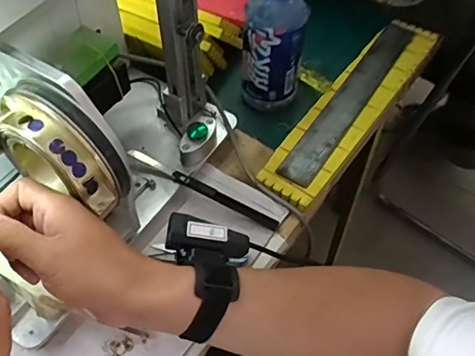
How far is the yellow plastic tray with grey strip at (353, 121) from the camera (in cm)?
62.1
